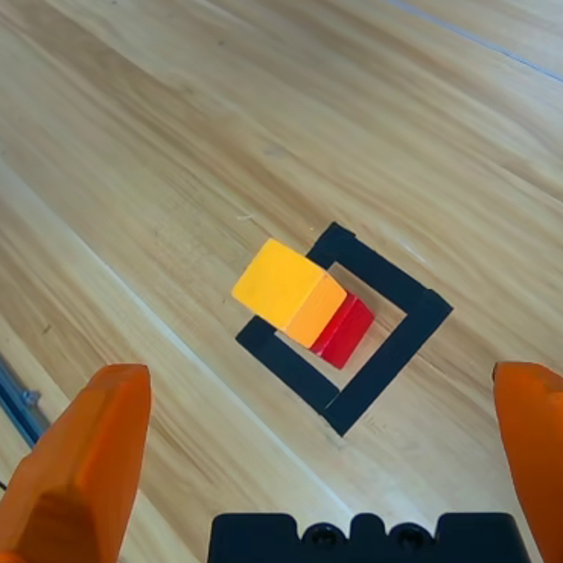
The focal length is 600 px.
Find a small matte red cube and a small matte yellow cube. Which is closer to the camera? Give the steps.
Small matte red cube: pixel (346, 330), depth ≈ 34.7 cm
Small matte yellow cube: pixel (285, 288), depth ≈ 30.9 cm
Compare the depths: 30.9 < 34.7
Answer: small matte yellow cube
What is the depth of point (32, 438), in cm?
42.6
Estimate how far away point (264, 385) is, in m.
0.389
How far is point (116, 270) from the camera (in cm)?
45.7
